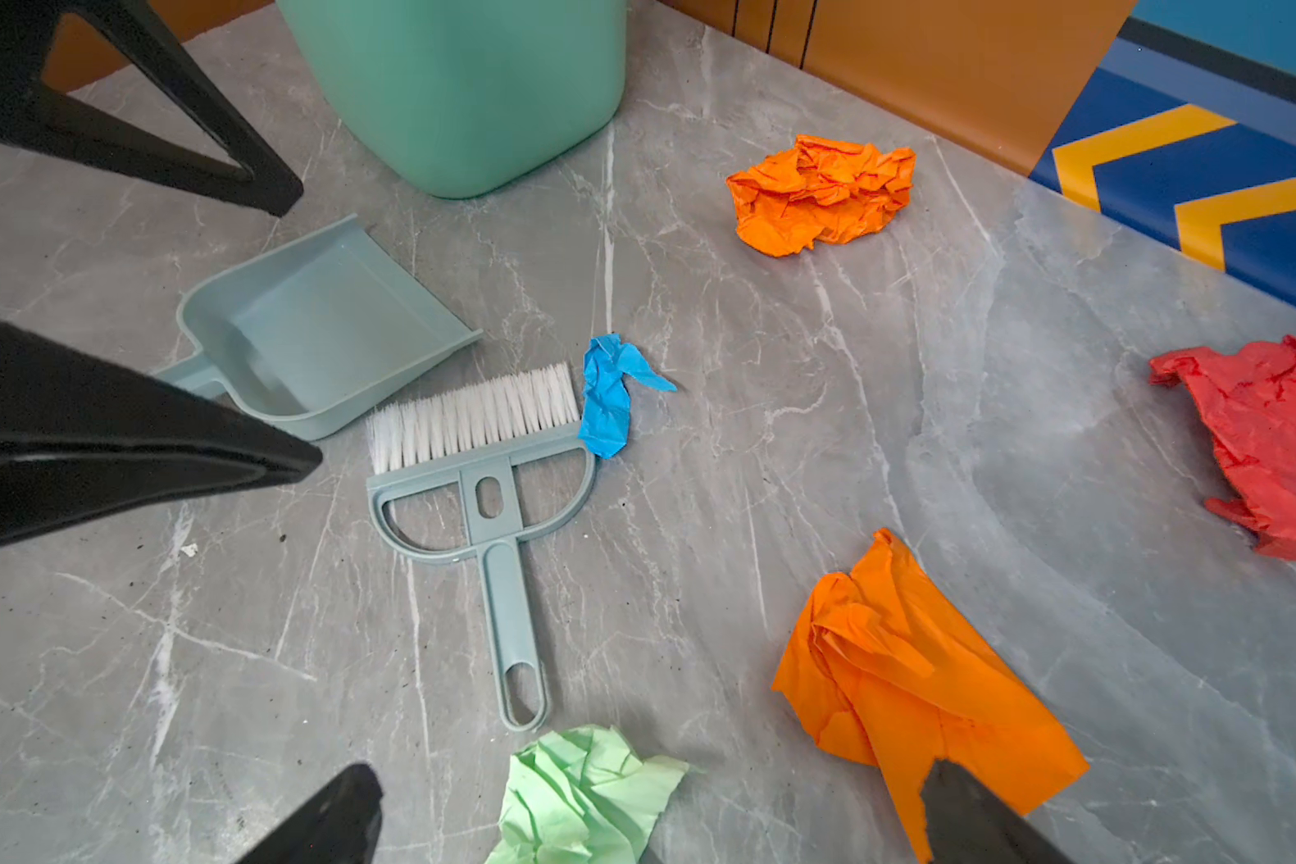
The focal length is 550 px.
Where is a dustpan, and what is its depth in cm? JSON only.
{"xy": [317, 329], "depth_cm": 31.5}
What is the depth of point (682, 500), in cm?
26.9
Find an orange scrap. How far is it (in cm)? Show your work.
Location: (830, 189)
Edges: (735, 208), (913, 169)
Apparent size = √((913 − 735)² + (208 − 169)²) = 182 px
True size ≈ 12.2 cm
Depth = focal length × true size ÷ apparent size = 550 × 12.2 ÷ 182 = 36.9 cm
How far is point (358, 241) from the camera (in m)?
0.344
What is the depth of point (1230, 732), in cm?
22.4
